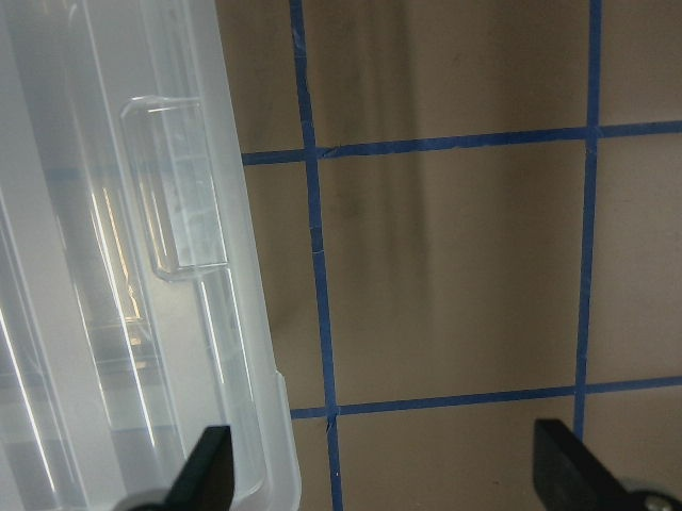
The 3D distance between the surface at (x=339, y=409) and the surface at (x=331, y=170) comes to 22.3 cm.
From where the picture was taken, the surface at (x=477, y=302) is about 44.7 cm away.
Looking through the camera, the surface at (x=494, y=97) is about 40.6 cm away.
Ranking the surface at (x=331, y=99) and the surface at (x=339, y=409) by depth, the farther comes out as the surface at (x=339, y=409).
From the lens, the surface at (x=297, y=280) is about 43.6 cm away.
The surface at (x=331, y=170) sits 41.5 cm from the camera.
Between the surface at (x=477, y=302) and the surface at (x=494, y=97), the distance is 17.7 cm.
